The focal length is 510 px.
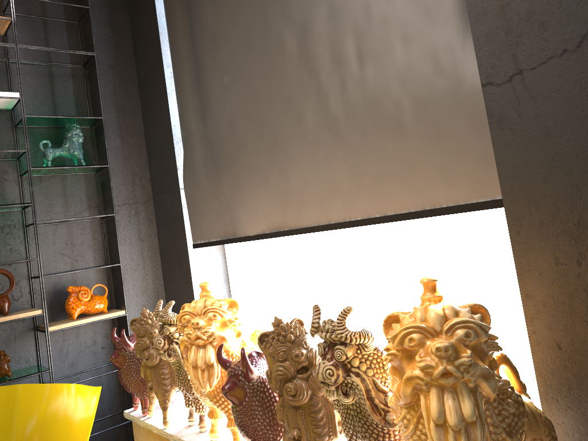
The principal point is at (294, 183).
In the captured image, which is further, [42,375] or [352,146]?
[42,375]

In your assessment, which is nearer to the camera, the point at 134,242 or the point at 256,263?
the point at 134,242

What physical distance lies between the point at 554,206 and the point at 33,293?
124 inches

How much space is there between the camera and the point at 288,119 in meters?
2.49

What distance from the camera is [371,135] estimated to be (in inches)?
81.8

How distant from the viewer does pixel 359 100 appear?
212cm

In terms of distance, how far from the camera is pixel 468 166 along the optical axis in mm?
1761

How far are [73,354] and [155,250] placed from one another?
33.5 inches

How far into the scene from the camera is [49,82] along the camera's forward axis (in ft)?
11.7

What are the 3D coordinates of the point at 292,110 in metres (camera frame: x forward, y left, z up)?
(2.46, 0.01, 0.35)

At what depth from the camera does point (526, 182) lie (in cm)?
139

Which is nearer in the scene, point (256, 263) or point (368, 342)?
point (368, 342)

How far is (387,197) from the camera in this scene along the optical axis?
6.72 feet

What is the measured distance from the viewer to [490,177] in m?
1.70

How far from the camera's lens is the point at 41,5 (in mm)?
3624

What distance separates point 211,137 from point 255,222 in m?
0.62

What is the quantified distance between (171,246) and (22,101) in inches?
52.0

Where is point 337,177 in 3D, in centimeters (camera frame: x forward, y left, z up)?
(225, -19, 3)

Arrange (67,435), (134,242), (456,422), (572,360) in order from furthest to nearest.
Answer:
(134,242)
(67,435)
(572,360)
(456,422)

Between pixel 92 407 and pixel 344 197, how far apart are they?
1.44m

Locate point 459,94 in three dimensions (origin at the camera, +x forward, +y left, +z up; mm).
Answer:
(1762, -575, 310)

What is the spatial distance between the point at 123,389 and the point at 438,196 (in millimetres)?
2789

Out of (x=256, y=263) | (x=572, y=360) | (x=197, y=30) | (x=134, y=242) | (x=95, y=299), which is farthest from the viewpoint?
(x=256, y=263)
